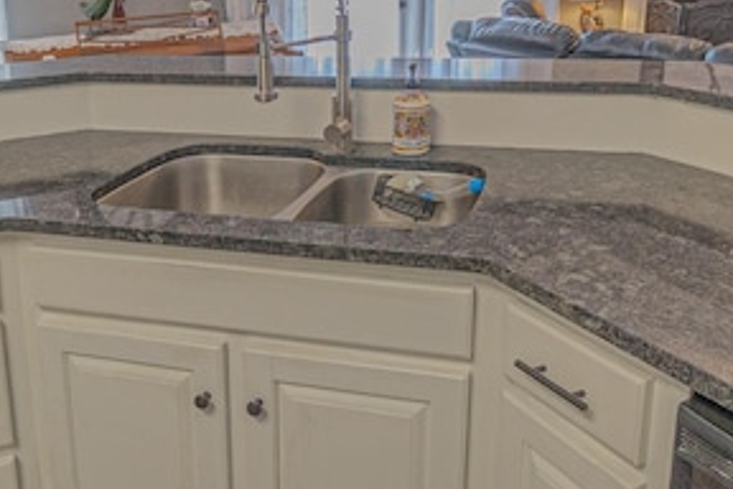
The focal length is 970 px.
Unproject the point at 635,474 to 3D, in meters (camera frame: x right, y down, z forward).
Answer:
(0.38, 0.32, 1.32)

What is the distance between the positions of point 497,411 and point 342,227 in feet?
1.40

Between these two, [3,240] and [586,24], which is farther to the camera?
[586,24]

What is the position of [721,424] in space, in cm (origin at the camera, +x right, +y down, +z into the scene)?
(43, 22, 114)

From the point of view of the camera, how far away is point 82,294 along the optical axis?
6.22 ft

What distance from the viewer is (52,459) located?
2.05 m

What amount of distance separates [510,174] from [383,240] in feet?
1.71

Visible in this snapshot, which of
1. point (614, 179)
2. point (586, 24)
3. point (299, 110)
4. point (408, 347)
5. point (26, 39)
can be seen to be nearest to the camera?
point (408, 347)

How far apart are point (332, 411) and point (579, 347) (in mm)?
538

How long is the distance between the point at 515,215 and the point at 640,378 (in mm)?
570

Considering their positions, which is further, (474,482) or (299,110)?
(299,110)

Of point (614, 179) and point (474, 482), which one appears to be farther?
point (614, 179)

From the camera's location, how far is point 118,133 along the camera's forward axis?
252cm

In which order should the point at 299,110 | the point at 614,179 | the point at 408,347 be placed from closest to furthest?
the point at 408,347
the point at 614,179
the point at 299,110

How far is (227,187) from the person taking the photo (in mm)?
2372

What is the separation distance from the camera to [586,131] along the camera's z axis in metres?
2.25

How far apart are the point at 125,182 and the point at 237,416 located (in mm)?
621

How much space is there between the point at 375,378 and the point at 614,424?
50cm

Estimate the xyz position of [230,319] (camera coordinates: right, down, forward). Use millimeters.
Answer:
(-245, 138, 1792)

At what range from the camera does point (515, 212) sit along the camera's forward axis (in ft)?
5.93

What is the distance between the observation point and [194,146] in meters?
2.36

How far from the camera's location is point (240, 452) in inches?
73.1

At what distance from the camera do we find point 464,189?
207cm
